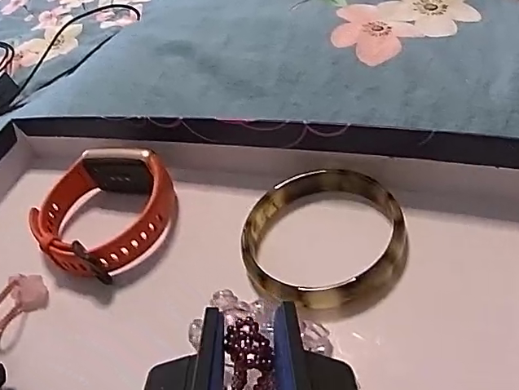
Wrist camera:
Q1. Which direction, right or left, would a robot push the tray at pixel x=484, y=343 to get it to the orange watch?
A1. Left

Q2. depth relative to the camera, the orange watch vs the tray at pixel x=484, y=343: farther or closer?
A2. Farther

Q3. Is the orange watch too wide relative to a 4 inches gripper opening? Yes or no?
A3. No

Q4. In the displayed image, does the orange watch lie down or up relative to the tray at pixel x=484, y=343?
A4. Up

